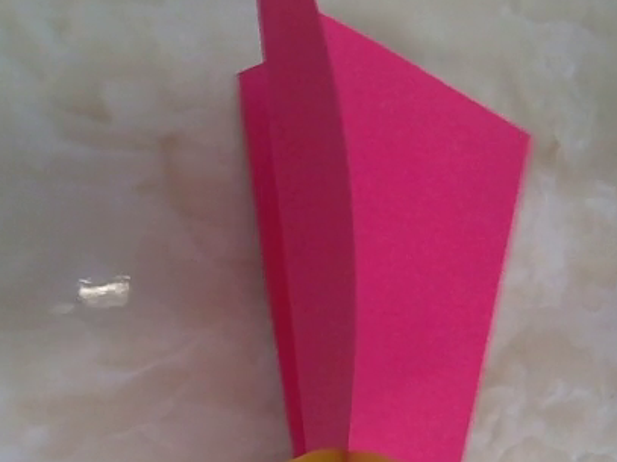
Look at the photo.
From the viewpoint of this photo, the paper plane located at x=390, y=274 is 17.6 centimeters away.
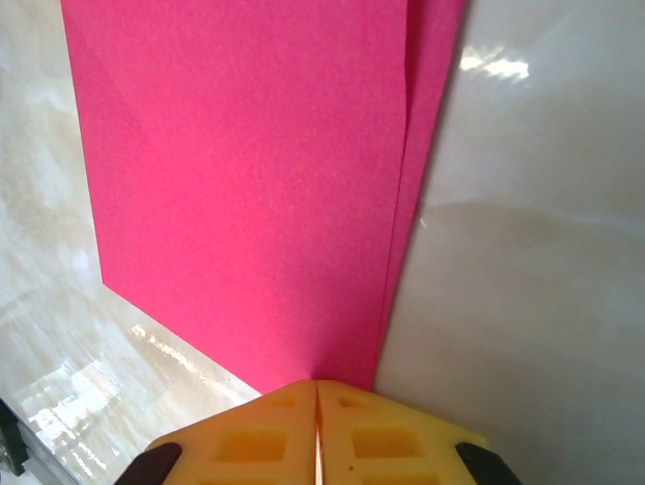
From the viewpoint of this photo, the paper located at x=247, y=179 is 8.0 centimeters away.
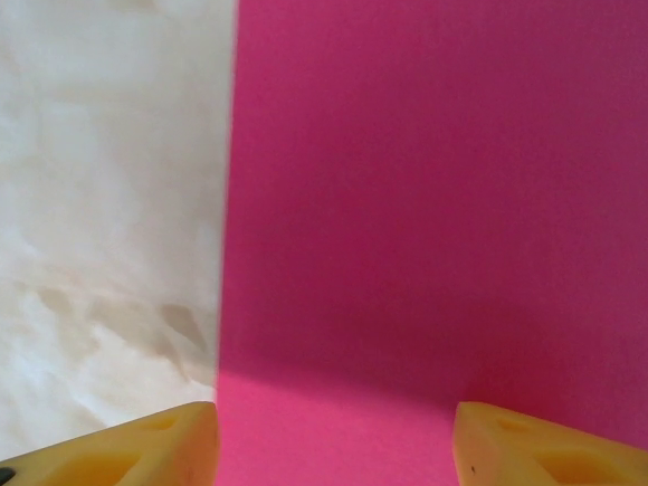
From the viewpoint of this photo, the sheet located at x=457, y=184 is 8.2 centimeters away.
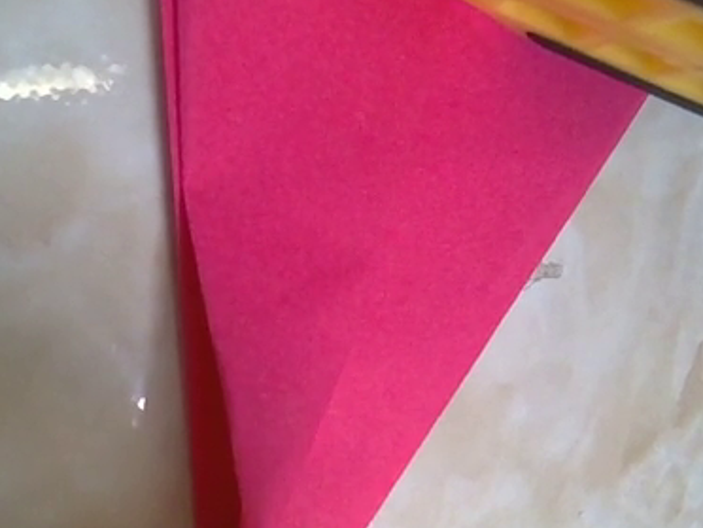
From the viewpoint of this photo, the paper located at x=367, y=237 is 9.4 centimeters away.
